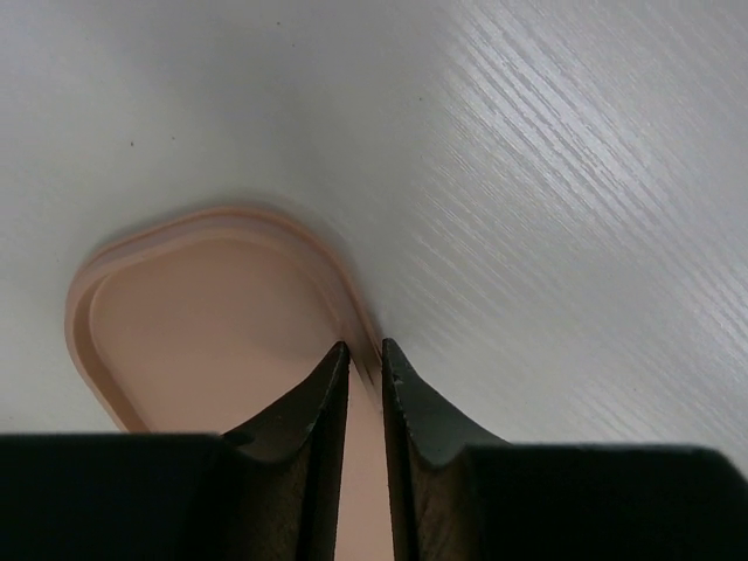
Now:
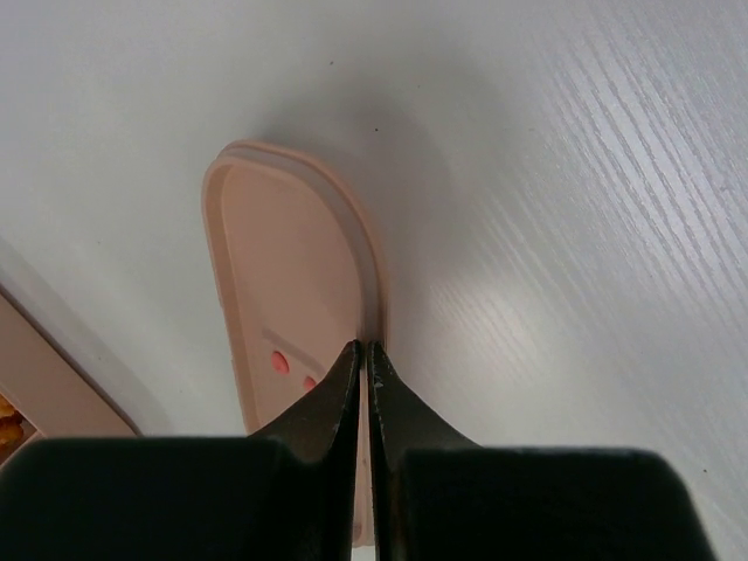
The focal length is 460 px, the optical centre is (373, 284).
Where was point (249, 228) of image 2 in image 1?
hidden
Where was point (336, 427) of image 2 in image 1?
on the gripper
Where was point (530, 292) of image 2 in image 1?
hidden
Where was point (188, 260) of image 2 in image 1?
hidden
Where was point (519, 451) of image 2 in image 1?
on the gripper
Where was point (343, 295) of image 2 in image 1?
hidden
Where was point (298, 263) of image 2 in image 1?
hidden
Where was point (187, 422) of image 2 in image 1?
out of view
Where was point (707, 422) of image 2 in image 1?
hidden
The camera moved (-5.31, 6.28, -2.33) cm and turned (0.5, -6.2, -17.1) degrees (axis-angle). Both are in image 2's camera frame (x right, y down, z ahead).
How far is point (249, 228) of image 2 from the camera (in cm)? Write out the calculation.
Match in image 1: hidden, so can't triangulate
Depth ≈ 19.6 cm
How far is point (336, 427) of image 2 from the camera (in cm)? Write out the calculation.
Match in image 1: it moves with the camera, so can't triangulate
Depth ≈ 8.1 cm
